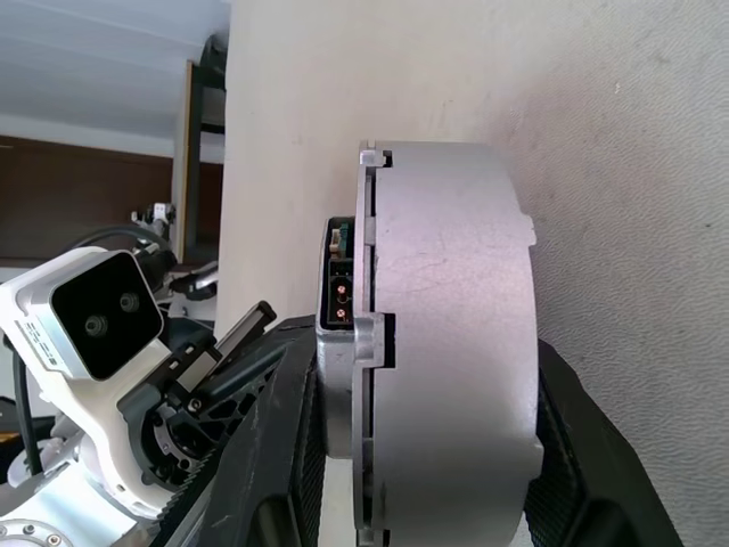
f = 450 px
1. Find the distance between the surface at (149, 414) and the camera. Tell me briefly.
The surface at (149, 414) appears at a camera distance of 0.160 metres.
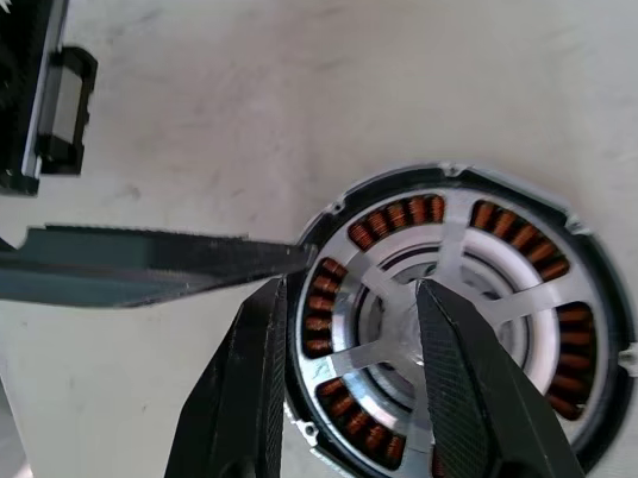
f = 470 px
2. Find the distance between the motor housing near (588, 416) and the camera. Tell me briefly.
The motor housing near (588, 416) appears at a camera distance of 0.119 metres.
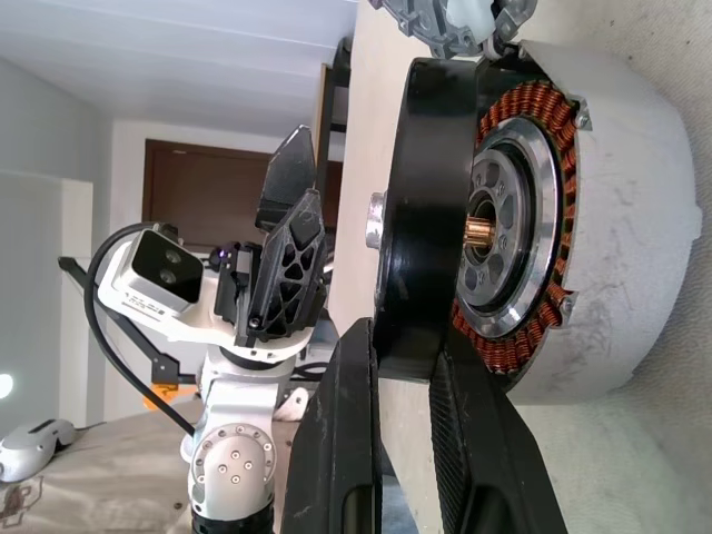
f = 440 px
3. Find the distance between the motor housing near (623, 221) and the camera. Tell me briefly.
The motor housing near (623, 221) appears at a camera distance of 0.084 metres.
